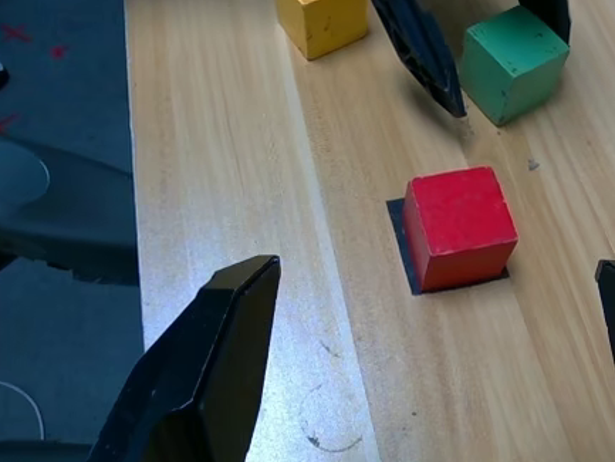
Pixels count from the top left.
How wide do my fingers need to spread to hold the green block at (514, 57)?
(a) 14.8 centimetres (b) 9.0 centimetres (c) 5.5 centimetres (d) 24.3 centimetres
(c)
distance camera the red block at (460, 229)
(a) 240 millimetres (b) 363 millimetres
(a)
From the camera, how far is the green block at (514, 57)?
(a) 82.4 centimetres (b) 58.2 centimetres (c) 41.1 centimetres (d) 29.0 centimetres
(d)
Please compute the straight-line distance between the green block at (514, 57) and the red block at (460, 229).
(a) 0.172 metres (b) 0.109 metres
(b)
